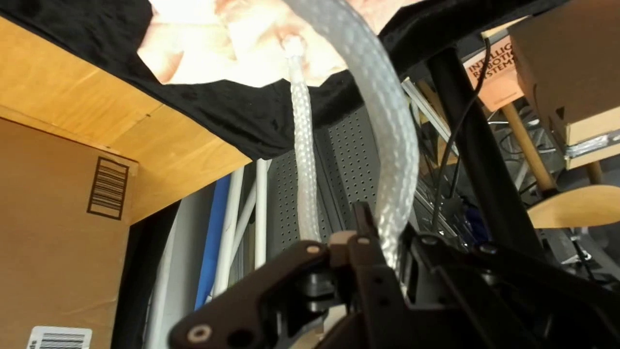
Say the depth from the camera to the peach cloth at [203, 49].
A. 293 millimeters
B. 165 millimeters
A. 293 millimeters
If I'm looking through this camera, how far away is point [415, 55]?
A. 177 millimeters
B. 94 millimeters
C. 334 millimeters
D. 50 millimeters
C. 334 millimeters
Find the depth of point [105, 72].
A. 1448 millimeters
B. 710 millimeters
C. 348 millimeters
C. 348 millimeters
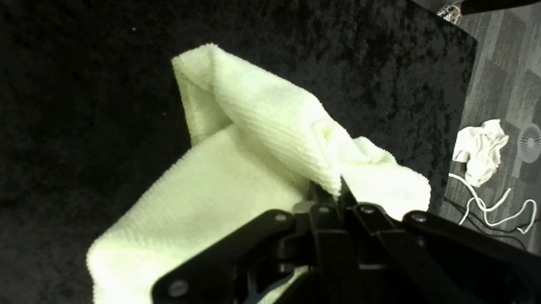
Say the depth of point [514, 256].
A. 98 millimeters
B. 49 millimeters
A. 98 millimeters
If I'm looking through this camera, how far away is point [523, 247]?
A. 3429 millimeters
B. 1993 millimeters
B. 1993 millimeters
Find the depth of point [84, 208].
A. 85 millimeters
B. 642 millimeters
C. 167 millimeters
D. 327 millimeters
C. 167 millimeters
